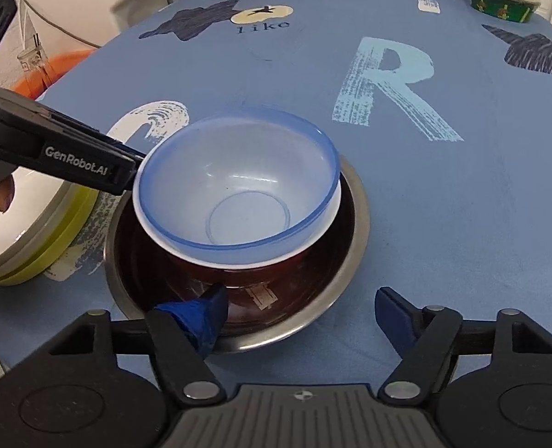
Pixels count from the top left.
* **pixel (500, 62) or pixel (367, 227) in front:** pixel (367, 227)
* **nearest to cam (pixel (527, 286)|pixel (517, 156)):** pixel (527, 286)
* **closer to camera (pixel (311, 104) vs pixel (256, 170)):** pixel (256, 170)
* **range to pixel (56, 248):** 227 mm
